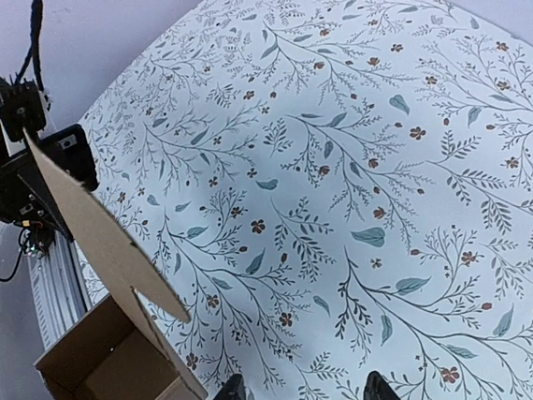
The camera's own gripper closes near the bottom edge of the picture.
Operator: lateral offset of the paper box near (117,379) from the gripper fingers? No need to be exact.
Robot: Around 18 cm left.
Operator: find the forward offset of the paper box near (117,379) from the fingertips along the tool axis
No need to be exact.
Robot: Looks like 10 cm.
